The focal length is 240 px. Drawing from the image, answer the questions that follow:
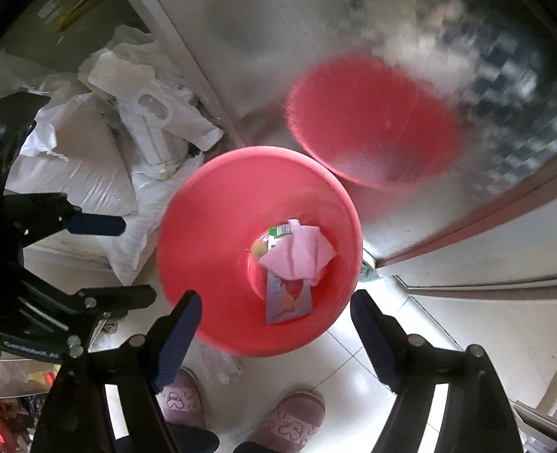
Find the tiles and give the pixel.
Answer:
(466, 314)

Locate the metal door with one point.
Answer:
(260, 47)

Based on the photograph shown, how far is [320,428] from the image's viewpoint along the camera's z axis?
375 mm

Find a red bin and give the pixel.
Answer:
(214, 215)

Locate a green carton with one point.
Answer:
(281, 231)

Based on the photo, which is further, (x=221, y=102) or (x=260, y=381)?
(x=260, y=381)

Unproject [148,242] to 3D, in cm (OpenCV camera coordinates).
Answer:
(-23.6, 2.8, 37.6)

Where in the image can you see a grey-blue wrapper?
(287,299)

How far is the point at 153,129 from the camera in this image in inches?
11.39

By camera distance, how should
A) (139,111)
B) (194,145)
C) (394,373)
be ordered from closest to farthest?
(394,373)
(139,111)
(194,145)

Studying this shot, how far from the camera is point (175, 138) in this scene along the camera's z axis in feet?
1.057

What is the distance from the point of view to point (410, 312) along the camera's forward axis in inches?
16.50

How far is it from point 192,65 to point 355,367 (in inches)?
22.81

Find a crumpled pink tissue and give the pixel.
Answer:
(298,253)

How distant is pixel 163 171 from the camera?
34.1 centimetres

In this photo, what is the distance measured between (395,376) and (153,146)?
0.381m

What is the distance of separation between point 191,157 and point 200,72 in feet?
0.581

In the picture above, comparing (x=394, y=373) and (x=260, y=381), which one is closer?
(x=394, y=373)

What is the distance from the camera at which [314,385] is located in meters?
0.411

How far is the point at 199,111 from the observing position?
32.4cm

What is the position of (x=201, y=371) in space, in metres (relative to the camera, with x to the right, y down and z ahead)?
(-0.182, 0.344, 0.453)

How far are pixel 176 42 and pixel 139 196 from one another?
0.845 feet

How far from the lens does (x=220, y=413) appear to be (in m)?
0.414
